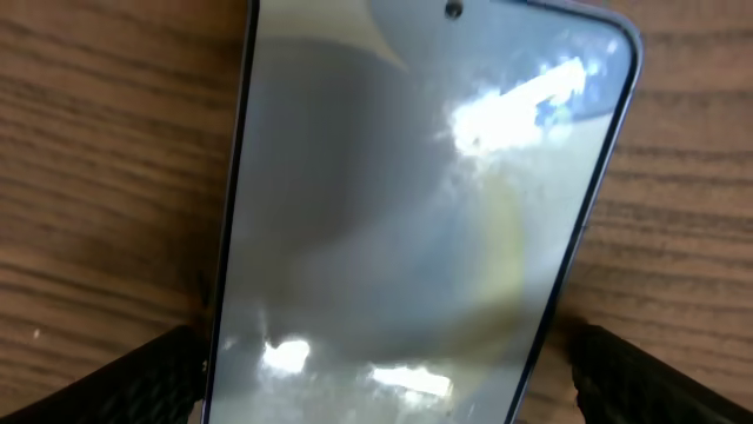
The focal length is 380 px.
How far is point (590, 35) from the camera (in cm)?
7.0
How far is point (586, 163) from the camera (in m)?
0.076
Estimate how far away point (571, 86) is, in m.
0.072
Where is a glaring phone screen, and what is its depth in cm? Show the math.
Location: (400, 200)
Opposite edges: (228, 195), (582, 233)
Span in the image = sqrt((582 - 228)^2 + (233 - 195)^2) = 356 px
True span ≈ 7.4 cm
Depth = focal length * true span / span in the image = 380 * 7.4 / 356 = 7.9 cm
